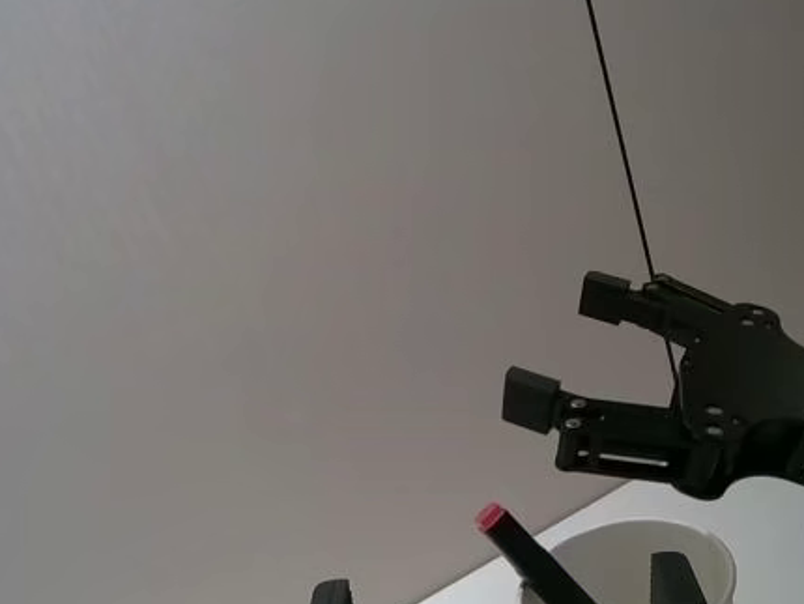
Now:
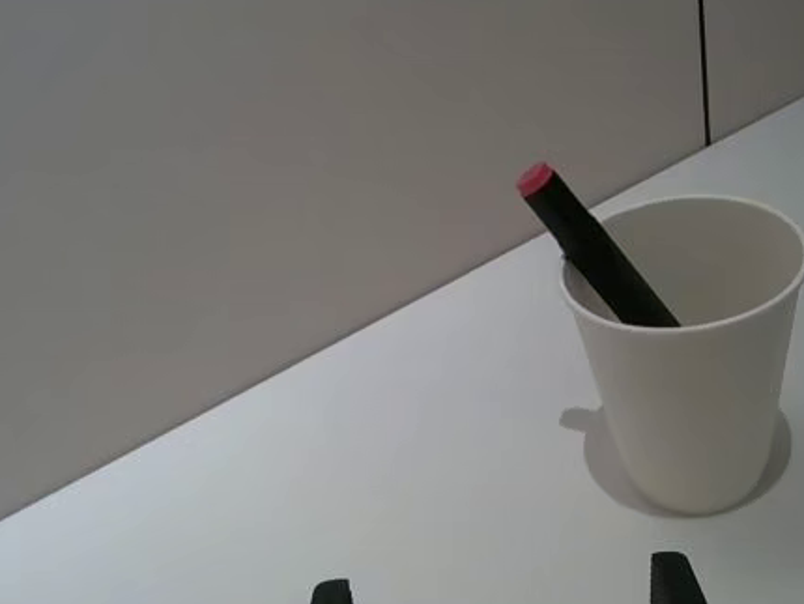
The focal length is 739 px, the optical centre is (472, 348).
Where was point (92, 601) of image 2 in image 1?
out of view
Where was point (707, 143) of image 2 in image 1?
hidden
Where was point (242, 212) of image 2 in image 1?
[257, 533]
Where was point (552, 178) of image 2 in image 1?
[504, 516]
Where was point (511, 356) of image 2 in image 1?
out of view
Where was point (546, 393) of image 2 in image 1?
out of view
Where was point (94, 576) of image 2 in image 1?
out of view
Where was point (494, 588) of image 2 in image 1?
out of view
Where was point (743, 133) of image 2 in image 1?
hidden
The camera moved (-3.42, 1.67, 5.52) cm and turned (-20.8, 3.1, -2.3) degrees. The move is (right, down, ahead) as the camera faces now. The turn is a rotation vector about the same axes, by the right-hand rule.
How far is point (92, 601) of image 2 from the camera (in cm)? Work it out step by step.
Same point in image 1: out of view, so can't triangulate
Estimated depth ≈ 35.9 cm
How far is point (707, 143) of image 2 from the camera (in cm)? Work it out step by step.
Same point in image 1: hidden, so can't triangulate
Estimated depth ≈ 58.7 cm
